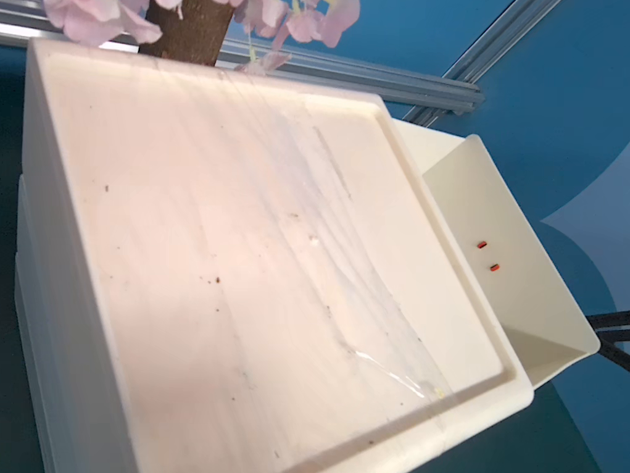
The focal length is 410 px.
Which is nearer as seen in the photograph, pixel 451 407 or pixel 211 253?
pixel 211 253

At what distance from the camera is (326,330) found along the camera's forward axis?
16.1cm

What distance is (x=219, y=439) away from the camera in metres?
0.114

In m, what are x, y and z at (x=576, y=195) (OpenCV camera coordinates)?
(0.351, -0.047, 0.691)

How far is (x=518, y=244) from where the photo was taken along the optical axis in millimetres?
364

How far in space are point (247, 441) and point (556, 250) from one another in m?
0.691

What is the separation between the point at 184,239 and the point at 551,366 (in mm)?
295

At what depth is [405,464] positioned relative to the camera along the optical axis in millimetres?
153

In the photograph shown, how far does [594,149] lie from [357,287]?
2.018ft

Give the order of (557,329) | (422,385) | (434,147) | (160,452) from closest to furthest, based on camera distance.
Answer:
(160,452), (422,385), (557,329), (434,147)

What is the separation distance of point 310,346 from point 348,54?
574 millimetres

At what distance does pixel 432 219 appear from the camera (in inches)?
9.44

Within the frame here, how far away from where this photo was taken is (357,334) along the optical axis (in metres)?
0.170

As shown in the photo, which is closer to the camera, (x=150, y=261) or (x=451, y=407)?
(x=150, y=261)

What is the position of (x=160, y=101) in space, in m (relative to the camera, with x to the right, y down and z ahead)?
(-0.063, -0.050, 0.164)

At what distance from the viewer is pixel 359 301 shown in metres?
0.179

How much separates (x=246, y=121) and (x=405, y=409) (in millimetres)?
130

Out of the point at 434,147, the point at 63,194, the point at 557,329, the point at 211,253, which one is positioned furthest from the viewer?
the point at 434,147

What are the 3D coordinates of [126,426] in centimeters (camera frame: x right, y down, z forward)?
(-5.0, 4.8, 9.9)

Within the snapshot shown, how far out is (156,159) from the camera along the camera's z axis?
0.150 m

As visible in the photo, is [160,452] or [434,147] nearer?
[160,452]

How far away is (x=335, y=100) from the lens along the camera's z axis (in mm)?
242
